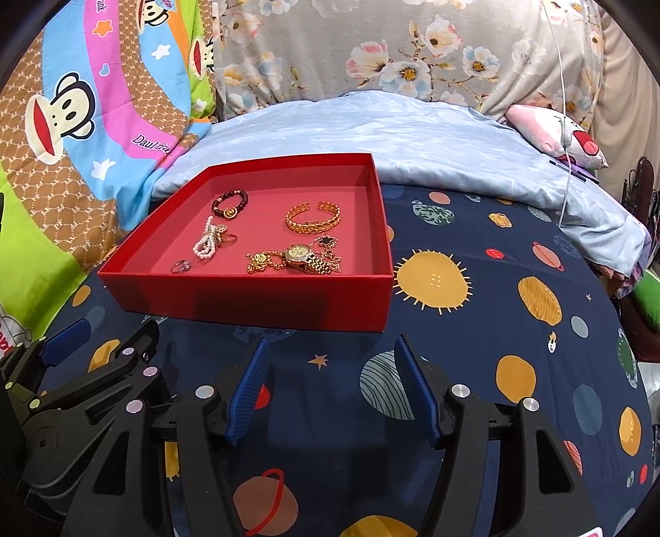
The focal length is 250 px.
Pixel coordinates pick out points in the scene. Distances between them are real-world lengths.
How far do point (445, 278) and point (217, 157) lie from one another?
16.79 inches

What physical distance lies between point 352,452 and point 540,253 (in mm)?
283

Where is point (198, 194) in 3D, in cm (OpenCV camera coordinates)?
(-18.4, -11.5, 30.6)

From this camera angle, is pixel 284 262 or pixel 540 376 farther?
pixel 284 262

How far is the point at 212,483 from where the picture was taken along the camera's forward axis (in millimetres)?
40

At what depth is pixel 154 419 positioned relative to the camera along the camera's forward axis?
61 millimetres

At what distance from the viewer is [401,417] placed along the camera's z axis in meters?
0.121

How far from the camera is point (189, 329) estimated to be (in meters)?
0.171

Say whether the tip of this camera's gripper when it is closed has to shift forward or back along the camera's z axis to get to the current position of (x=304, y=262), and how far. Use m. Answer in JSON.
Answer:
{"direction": "forward", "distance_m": 0.071}

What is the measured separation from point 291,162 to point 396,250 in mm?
194

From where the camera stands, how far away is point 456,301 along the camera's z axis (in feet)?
0.585

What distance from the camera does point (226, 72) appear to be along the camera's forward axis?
2.466 feet

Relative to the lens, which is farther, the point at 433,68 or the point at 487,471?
the point at 433,68

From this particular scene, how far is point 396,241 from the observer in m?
0.237

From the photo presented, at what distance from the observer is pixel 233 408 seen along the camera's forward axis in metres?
0.069

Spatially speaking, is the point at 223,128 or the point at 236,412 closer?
the point at 236,412

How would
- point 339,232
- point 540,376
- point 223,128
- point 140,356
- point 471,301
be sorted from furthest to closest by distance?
point 223,128, point 339,232, point 471,301, point 540,376, point 140,356

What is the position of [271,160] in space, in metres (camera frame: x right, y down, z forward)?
(-0.082, -0.160, 0.316)

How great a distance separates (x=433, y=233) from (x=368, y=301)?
14.6 cm

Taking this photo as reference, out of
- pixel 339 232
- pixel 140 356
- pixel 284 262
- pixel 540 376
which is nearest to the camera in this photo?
pixel 140 356

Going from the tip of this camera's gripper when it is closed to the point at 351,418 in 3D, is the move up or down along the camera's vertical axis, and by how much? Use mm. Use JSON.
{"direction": "down", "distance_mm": 39}

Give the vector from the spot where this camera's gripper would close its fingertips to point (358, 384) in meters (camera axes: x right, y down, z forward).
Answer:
(0.014, 0.024, 0.008)

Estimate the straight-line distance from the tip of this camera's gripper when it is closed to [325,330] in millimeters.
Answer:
36

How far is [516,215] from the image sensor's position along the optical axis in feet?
0.934

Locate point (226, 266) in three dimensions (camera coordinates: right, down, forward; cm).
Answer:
(-9.7, -1.1, 22.4)

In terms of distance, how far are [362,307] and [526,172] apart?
17.68 inches

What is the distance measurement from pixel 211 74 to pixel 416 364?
1097 mm
